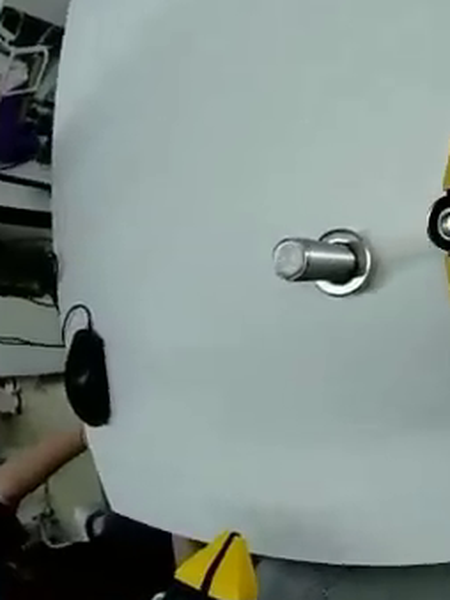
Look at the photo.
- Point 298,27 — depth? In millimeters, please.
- 209 mm
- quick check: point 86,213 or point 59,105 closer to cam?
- Point 86,213
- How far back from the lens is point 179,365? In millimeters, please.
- 305 mm
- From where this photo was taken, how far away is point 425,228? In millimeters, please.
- 168 mm
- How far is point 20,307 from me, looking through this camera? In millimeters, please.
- 1871 mm
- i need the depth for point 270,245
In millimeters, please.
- 236 mm
